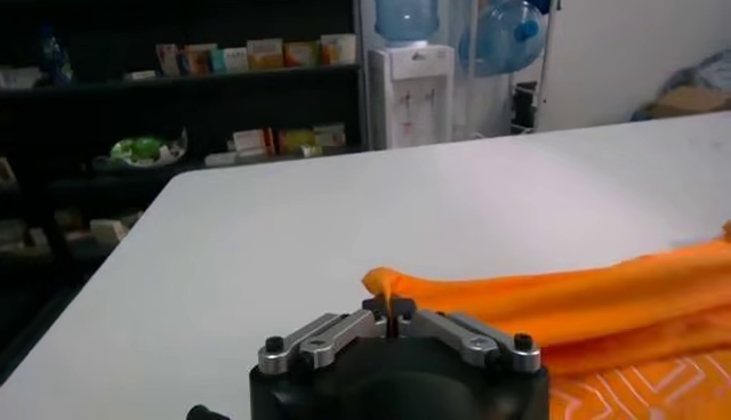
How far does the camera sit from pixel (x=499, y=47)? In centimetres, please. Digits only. 151
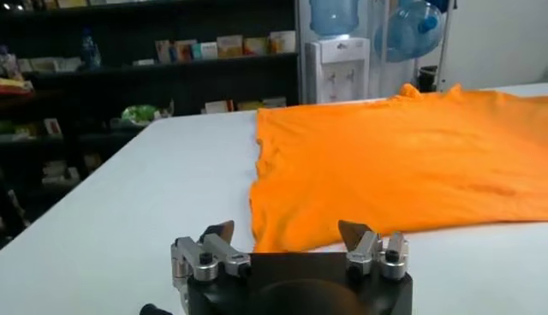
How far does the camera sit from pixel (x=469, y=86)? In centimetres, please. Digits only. 200
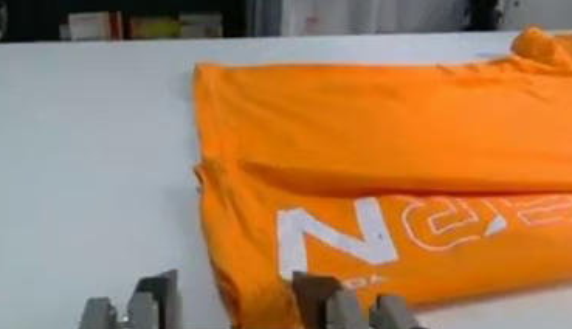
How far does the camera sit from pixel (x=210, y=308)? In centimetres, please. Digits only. 23
